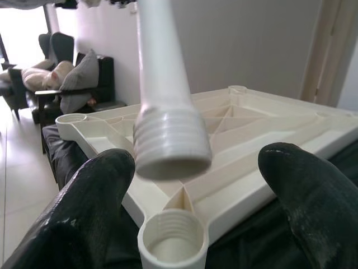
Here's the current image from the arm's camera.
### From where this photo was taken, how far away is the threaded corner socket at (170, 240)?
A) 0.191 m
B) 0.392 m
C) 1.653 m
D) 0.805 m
A)

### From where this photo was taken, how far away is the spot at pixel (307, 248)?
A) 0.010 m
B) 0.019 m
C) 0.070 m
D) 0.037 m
C)

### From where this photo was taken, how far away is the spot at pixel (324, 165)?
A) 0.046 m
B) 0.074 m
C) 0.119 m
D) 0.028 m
B)

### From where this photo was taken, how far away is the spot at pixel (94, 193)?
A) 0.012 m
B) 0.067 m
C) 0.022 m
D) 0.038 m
B)

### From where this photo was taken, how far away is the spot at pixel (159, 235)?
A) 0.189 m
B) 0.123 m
A)

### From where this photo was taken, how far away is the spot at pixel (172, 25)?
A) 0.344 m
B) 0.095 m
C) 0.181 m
C)

